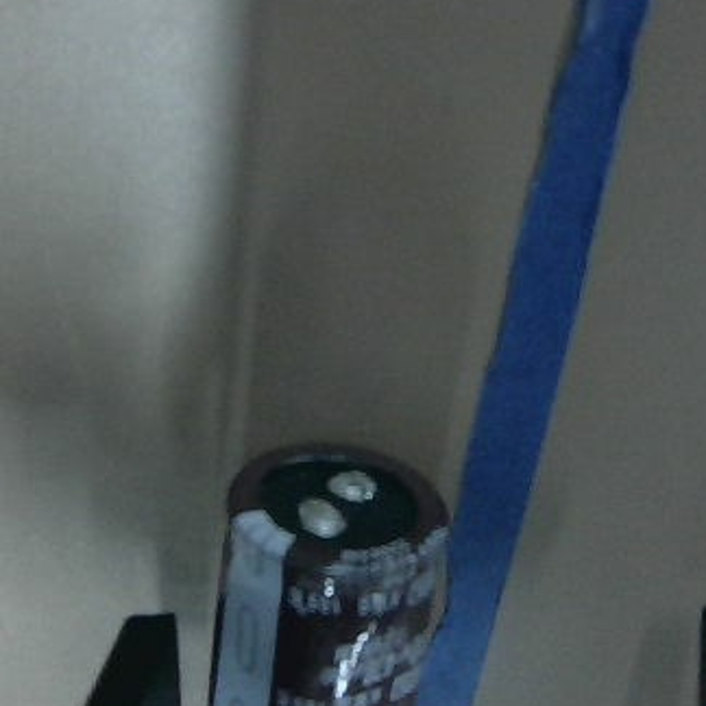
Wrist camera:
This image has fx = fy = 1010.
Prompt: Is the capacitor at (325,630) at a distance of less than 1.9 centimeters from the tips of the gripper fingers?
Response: No

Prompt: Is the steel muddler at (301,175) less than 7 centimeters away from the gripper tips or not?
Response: Not in frame

